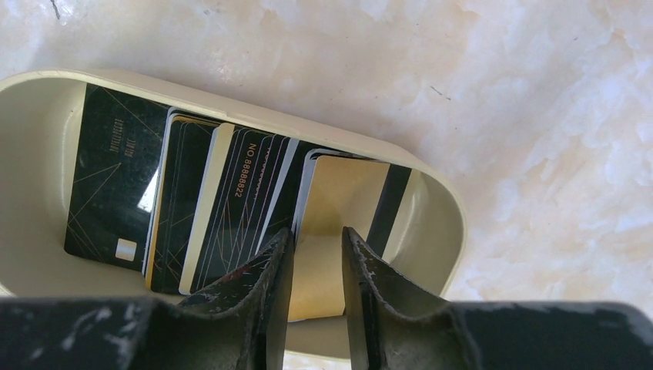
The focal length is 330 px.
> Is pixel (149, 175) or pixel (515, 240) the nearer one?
pixel (149, 175)
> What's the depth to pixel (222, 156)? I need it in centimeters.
approx. 13.7 centimeters
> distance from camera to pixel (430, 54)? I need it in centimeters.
approx. 15.5 centimeters
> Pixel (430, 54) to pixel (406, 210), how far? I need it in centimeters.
approx. 7.7 centimeters
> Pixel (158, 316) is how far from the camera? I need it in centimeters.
approx. 3.4 centimeters
